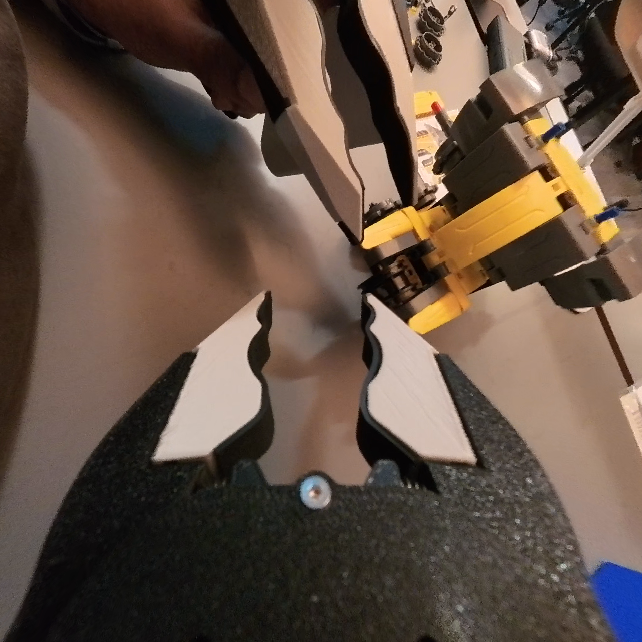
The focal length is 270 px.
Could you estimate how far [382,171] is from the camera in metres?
0.263

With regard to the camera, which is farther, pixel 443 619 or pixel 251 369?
pixel 251 369

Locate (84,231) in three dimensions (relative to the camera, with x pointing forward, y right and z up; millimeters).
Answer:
(155, -136, 51)

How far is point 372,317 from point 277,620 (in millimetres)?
98

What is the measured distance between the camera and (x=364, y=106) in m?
0.148

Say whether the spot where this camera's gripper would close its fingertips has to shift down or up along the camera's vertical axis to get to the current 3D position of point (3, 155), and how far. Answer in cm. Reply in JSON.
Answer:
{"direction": "up", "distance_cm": 5.7}

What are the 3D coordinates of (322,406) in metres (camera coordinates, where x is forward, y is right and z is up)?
(0.185, 0.001, -0.058)

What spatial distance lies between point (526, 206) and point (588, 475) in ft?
1.015

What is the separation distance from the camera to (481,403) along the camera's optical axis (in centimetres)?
7.5

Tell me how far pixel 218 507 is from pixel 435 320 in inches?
5.19

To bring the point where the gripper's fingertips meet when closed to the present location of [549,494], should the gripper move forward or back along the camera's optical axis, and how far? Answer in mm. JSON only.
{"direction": "back", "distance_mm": 97}

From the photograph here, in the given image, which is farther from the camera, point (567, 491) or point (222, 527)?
point (567, 491)

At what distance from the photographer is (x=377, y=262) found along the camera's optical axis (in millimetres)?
149

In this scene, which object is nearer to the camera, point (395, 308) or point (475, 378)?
point (395, 308)

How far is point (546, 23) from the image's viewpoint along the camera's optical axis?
271.6cm

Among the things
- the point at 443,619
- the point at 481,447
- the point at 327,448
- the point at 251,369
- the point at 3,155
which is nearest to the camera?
the point at 443,619

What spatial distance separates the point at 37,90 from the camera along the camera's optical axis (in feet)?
0.533

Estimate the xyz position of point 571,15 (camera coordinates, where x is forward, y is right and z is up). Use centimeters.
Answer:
(274.1, 255.0, 311.2)

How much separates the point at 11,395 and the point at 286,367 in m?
0.135

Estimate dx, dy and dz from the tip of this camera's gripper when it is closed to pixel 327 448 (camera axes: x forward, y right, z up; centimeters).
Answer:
(2.7, 0.5, -9.9)

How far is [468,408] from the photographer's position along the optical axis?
74 millimetres

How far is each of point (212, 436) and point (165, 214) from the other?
164 mm

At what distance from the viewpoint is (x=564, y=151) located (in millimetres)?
141

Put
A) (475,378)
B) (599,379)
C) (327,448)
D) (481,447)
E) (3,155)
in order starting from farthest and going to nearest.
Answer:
(599,379)
(475,378)
(327,448)
(3,155)
(481,447)

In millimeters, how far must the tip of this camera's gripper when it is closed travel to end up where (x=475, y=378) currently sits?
182

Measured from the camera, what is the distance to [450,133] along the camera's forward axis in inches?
6.01

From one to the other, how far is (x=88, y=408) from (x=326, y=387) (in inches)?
5.23
